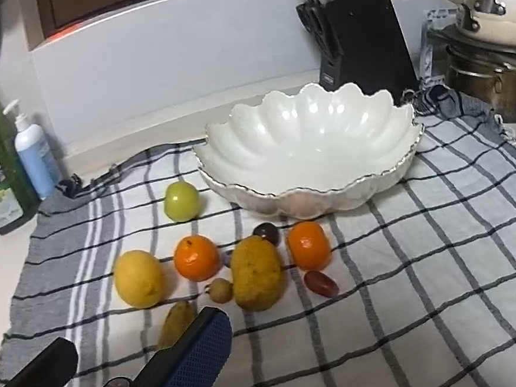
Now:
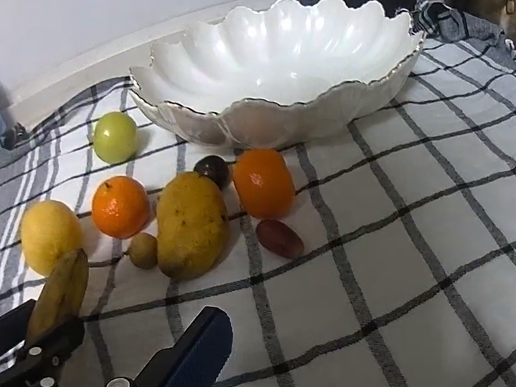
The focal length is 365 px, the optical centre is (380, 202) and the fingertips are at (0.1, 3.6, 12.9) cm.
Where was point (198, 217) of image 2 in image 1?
[265, 268]
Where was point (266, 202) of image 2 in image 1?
[311, 258]
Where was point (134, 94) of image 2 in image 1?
[201, 170]
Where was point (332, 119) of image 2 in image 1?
[356, 198]
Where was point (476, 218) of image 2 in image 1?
[458, 269]
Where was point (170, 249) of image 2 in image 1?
[246, 290]
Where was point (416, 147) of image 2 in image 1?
[417, 216]
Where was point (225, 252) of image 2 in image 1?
[283, 292]
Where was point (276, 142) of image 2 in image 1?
[315, 215]
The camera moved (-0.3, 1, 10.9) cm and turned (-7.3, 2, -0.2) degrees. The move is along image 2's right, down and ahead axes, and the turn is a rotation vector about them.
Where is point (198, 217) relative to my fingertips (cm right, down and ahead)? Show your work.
Match in image 1: (265, 268)
Lens distortion: too large to triangulate
Depth by eye ≈ 19.9 cm
Right of the camera ≈ -11.0 cm
Down from the camera ≈ 0.9 cm
From the fingertips = (right, down, depth) - fingertips = (-11.0, 0.9, 19.9) - (0.1, 3.6, 12.9) = (-11.1, -2.7, 7.0) cm
Between the fingers? no
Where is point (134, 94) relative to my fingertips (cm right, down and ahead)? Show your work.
Match in image 1: (201, 170)
Lens distortion: too large to triangulate
Depth by eye ≈ 23.2 cm
Right of the camera ≈ -19.6 cm
Down from the camera ≈ -8.6 cm
From the fingertips = (right, down, depth) - fingertips = (-19.6, -8.6, 23.2) - (0.1, 3.6, 12.9) = (-19.7, -12.2, 10.3) cm
Between the fingers? no
